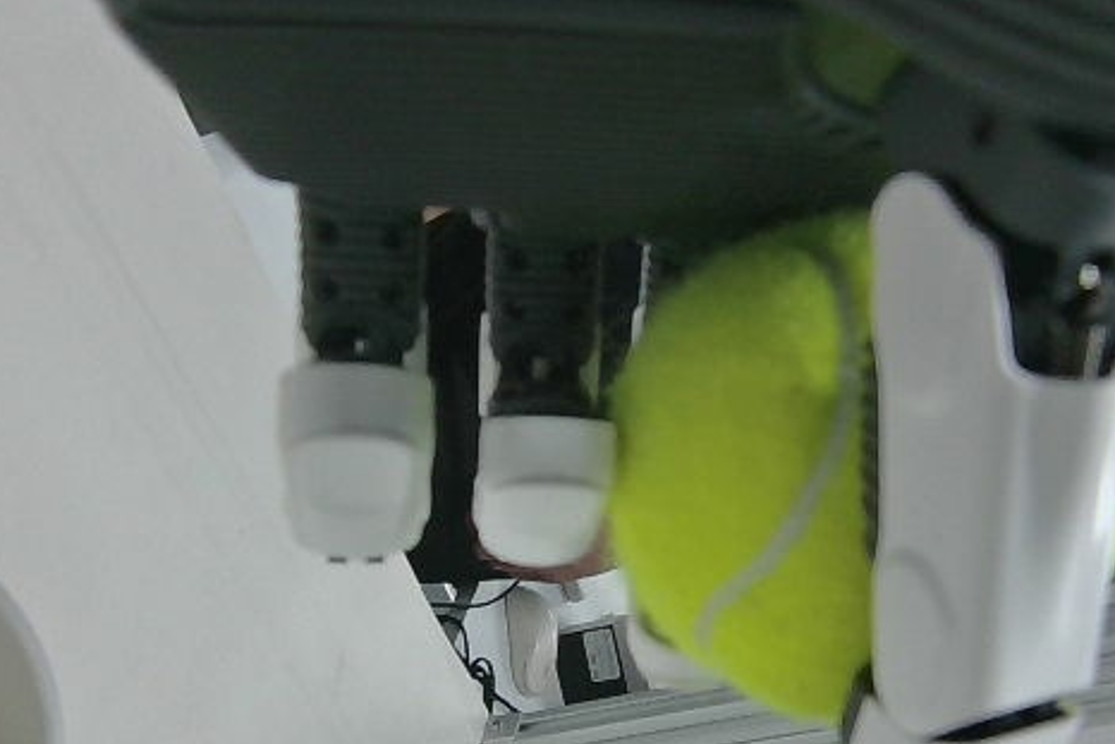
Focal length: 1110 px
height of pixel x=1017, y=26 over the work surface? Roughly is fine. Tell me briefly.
Pixel x=1017, y=26 is 12 in above the work surface.
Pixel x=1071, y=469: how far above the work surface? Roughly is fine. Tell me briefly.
Relative to the work surface, the height of pixel x=1071, y=469 is 12 in.
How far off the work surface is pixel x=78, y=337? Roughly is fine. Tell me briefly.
Pixel x=78, y=337 is 0 in above the work surface.
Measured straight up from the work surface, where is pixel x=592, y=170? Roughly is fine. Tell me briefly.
Measured up from the work surface, pixel x=592, y=170 is at 11 in.
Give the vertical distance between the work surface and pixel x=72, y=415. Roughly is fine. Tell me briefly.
Measured up from the work surface, pixel x=72, y=415 is at 0 in.
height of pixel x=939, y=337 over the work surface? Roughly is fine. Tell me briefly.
Pixel x=939, y=337 is 12 in above the work surface.
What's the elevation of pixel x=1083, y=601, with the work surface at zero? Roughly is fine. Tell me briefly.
Relative to the work surface, the height of pixel x=1083, y=601 is 12 in.
